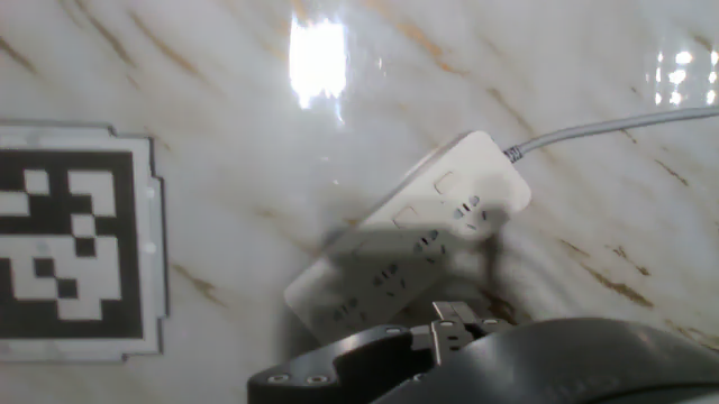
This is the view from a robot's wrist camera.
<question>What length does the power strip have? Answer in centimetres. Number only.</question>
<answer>20.8</answer>
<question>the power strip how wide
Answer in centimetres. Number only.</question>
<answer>7.5</answer>
